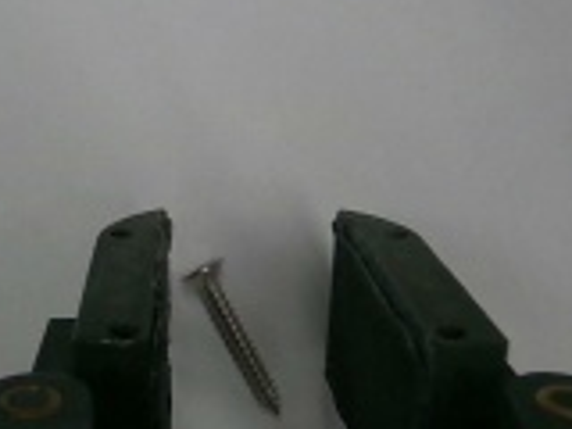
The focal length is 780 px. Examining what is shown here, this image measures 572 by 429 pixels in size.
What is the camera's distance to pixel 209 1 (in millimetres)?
121

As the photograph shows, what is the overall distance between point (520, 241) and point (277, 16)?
0.05 meters

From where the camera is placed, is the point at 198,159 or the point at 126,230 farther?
the point at 198,159

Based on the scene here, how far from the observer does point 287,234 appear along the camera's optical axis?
0.12 metres

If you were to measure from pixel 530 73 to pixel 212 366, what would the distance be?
0.217 ft

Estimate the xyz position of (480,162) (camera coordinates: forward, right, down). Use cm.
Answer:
(12.3, 2.9, -0.8)

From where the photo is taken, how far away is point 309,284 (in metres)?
0.12

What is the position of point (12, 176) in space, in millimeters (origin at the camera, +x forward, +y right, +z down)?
(114, -41, -6)

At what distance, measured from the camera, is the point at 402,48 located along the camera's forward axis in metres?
0.12

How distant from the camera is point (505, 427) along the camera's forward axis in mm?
70

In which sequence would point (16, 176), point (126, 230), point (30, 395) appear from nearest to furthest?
point (30, 395), point (126, 230), point (16, 176)

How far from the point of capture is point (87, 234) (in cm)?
11.4

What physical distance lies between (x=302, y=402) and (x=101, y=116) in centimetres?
5.2

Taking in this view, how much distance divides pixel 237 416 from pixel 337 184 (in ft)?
0.12

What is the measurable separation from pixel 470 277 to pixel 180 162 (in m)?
0.05

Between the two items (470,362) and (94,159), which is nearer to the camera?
(470,362)

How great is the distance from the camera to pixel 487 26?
0.13 m

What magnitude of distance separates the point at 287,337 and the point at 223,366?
0.41 inches

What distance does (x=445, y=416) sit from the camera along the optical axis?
73 mm

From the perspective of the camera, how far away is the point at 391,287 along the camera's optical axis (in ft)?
0.26

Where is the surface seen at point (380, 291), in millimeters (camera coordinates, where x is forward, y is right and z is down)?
(82, 9, 8)

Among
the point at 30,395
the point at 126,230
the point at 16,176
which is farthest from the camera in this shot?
the point at 16,176

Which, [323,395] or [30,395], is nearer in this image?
[30,395]
